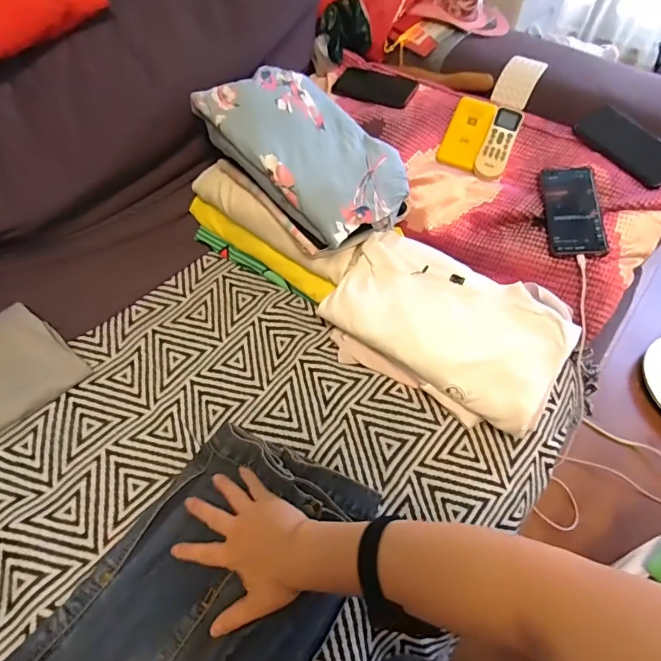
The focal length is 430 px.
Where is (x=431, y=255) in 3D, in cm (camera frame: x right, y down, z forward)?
(15.0, -11.0, 64.2)

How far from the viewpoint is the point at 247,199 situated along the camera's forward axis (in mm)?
687

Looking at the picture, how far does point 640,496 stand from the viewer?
94.9cm

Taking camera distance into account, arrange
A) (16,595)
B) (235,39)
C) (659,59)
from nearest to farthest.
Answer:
(16,595) < (235,39) < (659,59)

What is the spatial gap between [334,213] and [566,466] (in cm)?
79.2

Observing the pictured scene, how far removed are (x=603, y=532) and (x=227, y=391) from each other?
2.796ft

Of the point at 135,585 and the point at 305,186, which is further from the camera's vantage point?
the point at 305,186

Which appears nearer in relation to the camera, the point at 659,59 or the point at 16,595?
the point at 16,595

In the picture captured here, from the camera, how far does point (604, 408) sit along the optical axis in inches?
45.45

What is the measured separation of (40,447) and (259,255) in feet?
1.369

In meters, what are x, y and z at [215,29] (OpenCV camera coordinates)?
(-0.178, -0.464, 0.669)

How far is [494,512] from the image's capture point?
0.547 meters

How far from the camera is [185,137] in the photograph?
2.368 ft

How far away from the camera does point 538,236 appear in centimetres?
65.5

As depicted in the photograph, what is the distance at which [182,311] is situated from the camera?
2.337ft

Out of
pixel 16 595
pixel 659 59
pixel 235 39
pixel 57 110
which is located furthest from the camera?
pixel 659 59

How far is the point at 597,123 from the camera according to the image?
29.73 inches

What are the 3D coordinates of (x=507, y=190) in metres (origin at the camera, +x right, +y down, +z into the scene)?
(0.291, -0.230, 0.713)

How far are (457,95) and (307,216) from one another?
44.2 centimetres

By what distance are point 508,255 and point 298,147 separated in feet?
1.138

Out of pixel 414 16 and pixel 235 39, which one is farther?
pixel 414 16

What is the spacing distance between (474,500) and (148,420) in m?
0.450

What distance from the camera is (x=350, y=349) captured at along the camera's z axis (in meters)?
0.637
